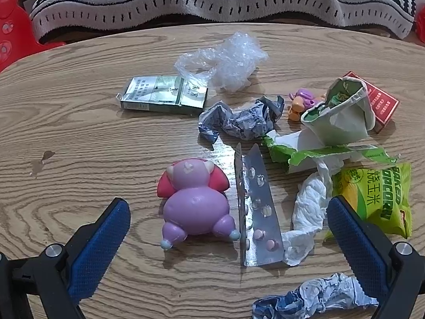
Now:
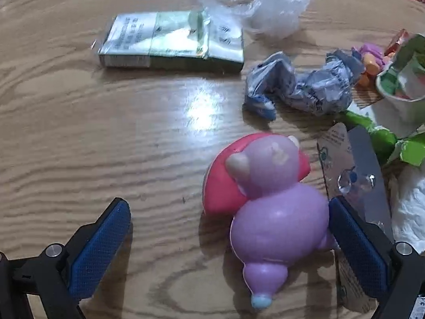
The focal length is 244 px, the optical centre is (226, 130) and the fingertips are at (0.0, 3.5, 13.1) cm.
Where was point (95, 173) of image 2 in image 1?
[112, 165]
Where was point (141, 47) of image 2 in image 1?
[145, 98]
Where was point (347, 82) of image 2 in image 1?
[260, 116]
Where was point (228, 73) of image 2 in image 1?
[194, 114]
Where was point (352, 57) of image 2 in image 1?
[271, 100]
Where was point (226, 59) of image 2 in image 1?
[192, 106]
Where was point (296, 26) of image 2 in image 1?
[242, 83]
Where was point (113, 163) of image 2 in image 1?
[123, 160]
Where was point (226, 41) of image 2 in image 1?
[194, 95]
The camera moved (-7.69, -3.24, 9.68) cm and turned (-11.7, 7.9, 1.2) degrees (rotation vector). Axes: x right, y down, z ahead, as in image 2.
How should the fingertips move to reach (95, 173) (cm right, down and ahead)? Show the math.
Same point in image 1: (112, 165)
Lens distortion: significant, but it mostly cancels in the depth
With the camera's turn undone = (112, 165) rotated by (11.7, -7.9, -1.2) degrees = (70, 119)
Disparity in y = 119 - 173 = -54 px
Pixels from centre = 119 - 130 = -11 px
Depth = (focal length * move down - pixels from centre * move ahead) / disparity = (244 * (-3.24) - (-11) * 9.68) / (-54) = (-790.56 - (-106.48)) / (-54) = -684.08 / (-54) = 12.7 cm
Right of the camera ≈ -7.7 cm
Down from the camera ≈ 2.5 cm
From the fingertips = (right, down, depth) - fingertips = (-7.7, 2.5, 12.7) - (0.0, 3.5, 13.1) = (-7.7, -1.0, -0.4) cm
Is that point where the fingertips would close? no
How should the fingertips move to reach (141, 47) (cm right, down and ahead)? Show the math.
Same point in image 1: (145, 98)
Lens distortion: significant, but it mostly cancels in the depth
With the camera's turn undone = (145, 98) rotated by (11.7, -7.9, -1.2) degrees = (99, 44)
Disparity in x = 99 - 141 = -42 px
Pixels from centre = 99 - 226 = -127 px
Depth = (focal length * move right - pixels from centre * move ahead) / disparity = (244 * (-7.69) - (-127) * 9.68) / (-42) = (-1876.36 - (-1229.36)) / (-42) = -647 / (-42) = 15.4 cm
Right of the camera ≈ -5.9 cm
Down from the camera ≈ -5.7 cm
From the fingertips = (right, down, depth) - fingertips = (-5.9, -5.7, 15.4) - (0.0, 3.5, 13.1) = (-5.9, -9.2, 2.3) cm
Is that point where the fingertips would close? no
